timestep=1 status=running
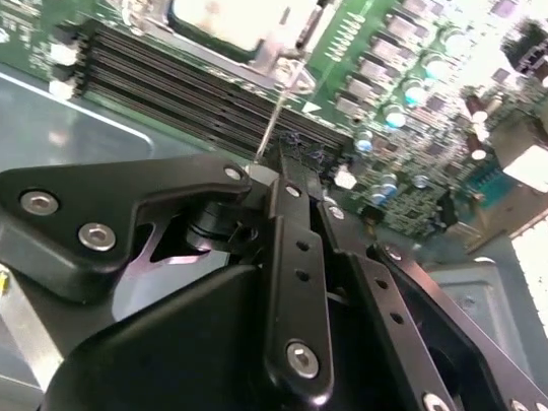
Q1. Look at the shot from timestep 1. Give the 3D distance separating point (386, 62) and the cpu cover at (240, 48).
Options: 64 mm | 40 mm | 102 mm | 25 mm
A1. 64 mm

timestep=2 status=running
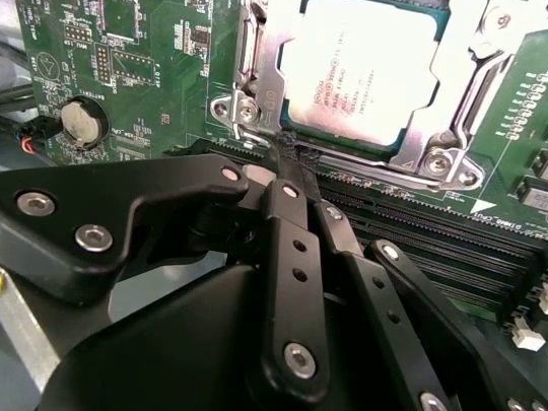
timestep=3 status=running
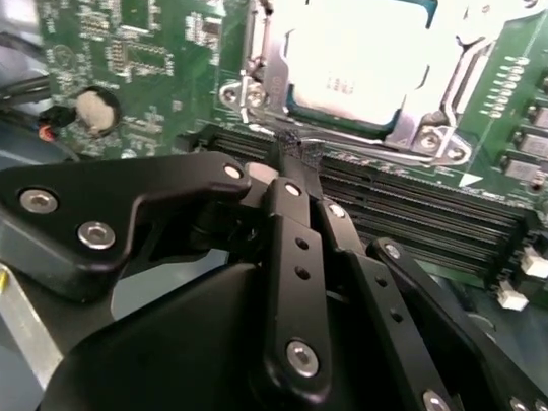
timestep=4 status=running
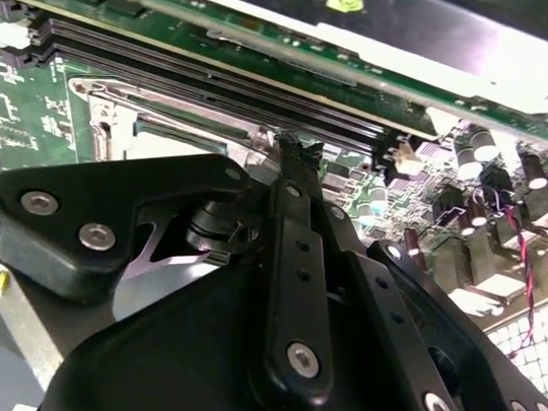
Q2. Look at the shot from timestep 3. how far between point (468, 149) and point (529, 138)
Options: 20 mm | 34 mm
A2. 20 mm

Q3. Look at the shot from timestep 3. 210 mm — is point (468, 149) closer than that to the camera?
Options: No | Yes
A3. Yes

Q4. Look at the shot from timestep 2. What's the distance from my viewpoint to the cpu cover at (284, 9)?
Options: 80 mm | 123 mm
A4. 123 mm

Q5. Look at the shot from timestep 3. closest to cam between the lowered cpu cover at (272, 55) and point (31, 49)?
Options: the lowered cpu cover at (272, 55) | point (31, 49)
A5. the lowered cpu cover at (272, 55)

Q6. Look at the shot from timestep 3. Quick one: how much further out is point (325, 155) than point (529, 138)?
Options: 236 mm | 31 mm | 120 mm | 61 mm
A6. 31 mm

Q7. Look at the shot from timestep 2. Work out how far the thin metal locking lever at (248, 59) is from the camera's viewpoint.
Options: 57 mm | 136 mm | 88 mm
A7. 136 mm

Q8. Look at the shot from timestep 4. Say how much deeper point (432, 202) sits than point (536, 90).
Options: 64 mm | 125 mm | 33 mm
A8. 125 mm

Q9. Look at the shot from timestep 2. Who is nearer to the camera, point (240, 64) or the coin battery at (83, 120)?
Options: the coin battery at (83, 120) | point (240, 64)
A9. point (240, 64)

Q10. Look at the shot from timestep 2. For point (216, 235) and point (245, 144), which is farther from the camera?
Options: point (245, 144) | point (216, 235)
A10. point (245, 144)

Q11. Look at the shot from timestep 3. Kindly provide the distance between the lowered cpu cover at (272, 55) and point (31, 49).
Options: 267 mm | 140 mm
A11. 140 mm

